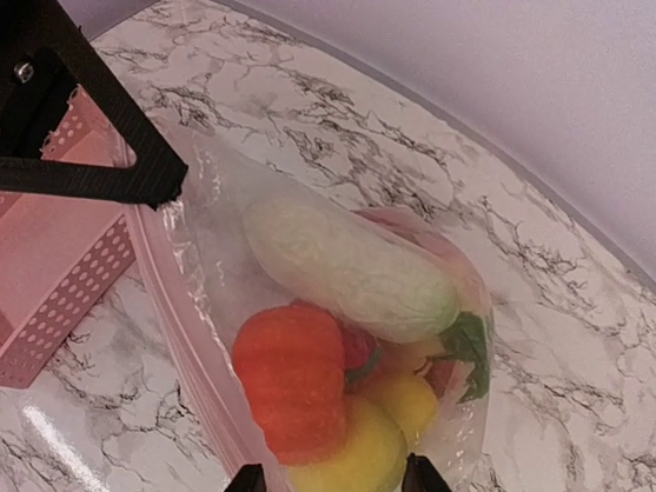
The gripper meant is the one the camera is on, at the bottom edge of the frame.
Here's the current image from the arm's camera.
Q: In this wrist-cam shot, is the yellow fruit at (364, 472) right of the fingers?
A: Yes.
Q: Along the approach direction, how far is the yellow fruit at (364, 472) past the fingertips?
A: The yellow fruit at (364, 472): 0.060 m.
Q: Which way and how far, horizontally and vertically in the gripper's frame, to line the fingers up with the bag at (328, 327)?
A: The in-plane displacement from the gripper axis to the bag at (328, 327) amounts to 0.001 m left and 0.023 m down.
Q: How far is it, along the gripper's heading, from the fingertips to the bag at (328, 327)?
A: That'd be 0.104 m.
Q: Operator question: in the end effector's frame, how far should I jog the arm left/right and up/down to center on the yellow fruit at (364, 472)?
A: Move the gripper 0.017 m right and 0.082 m down.
